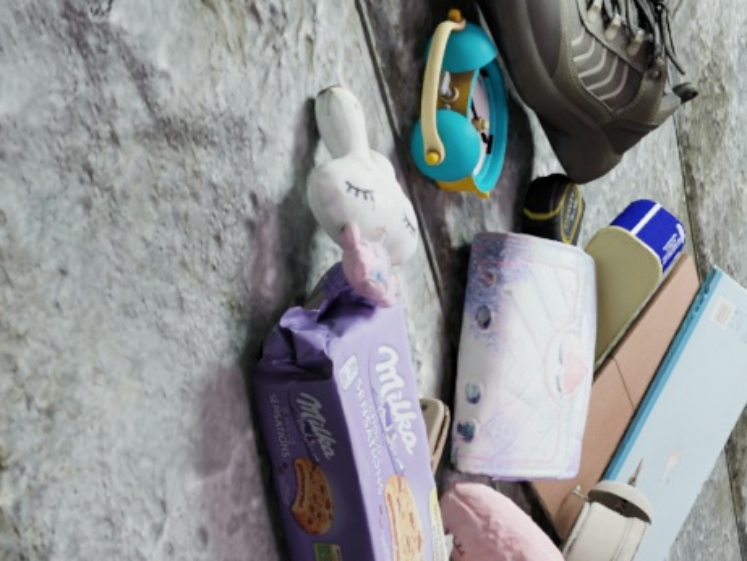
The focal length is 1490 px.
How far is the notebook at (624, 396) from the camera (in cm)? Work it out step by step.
Edge pixels: (694, 259), (544, 517)
Real size ≈ 22.8 cm
Size in pixels = √((694 − 544)² + (517 − 259)²) = 298 px
Distance = focal length × real size ÷ size in pixels = 1490 × 22.8 ÷ 298 = 114.0 cm
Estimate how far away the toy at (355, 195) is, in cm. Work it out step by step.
Edge pixels: (327, 87), (391, 305)
Real size ≈ 11.8 cm
Size in pixels = √((391 − 327)² + (305 − 87)²) = 227 px
Distance = focal length × real size ÷ size in pixels = 1490 × 11.8 ÷ 227 = 77.5 cm
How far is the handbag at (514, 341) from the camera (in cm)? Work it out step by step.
Edge pixels: (539, 237), (513, 481)
Real size ≈ 16.2 cm
Size in pixels = √((539 − 513)² + (481 − 237)²) = 245 px
Distance = focal length × real size ÷ size in pixels = 1490 × 16.2 ÷ 245 = 98.5 cm
